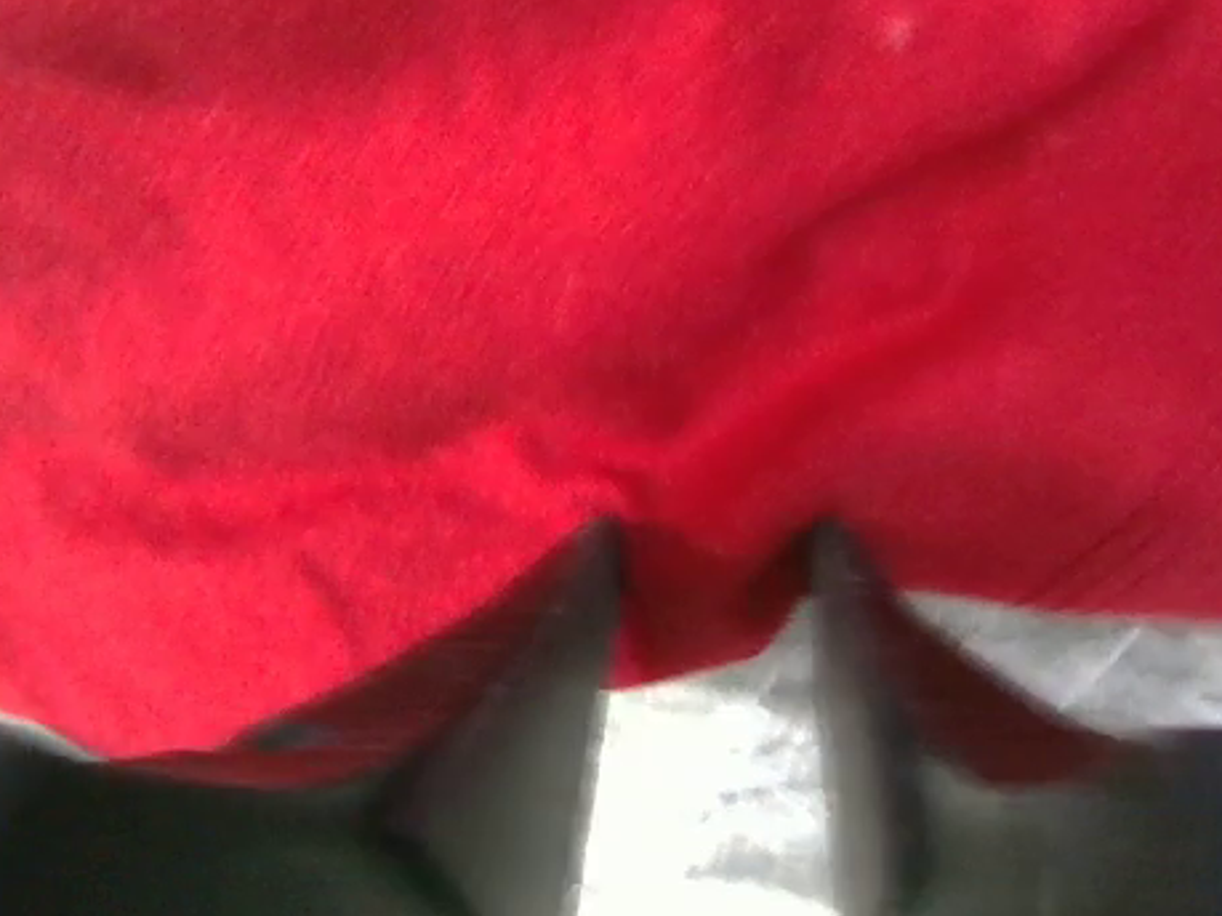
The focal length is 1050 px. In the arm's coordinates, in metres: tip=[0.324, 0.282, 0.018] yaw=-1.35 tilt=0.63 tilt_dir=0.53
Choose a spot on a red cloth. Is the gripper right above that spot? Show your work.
Red cloth: at (1050, 185)
Going straight down, the gripper lands at: (710, 551)
Gap right in the picture ≈ 0.042 m
Gap up in the picture ≈ 0.052 m
Picture right, in the arm's axes = (cos(yaw), sin(yaw)) = (cos(-1.35), sin(-1.35)) = (0.219, -0.976)
Picture up, in the arm's axes = (-sin(yaw), cos(yaw)) = (0.976, 0.219)
Move = gap right · picture right + gap up · picture up = 0.042 · (0.219, -0.976) + 0.052 · (0.976, 0.219) = (0.060, -0.030) m
New position = tip + move = (0.324, 0.282) + (0.060, -0.030) = (0.384, 0.252) m
Distance to move = √(0.060² + (-0.030)²) = 0.067 m
Lined up (within 0.02 m)? 0.067 ≥ 0.02, so no
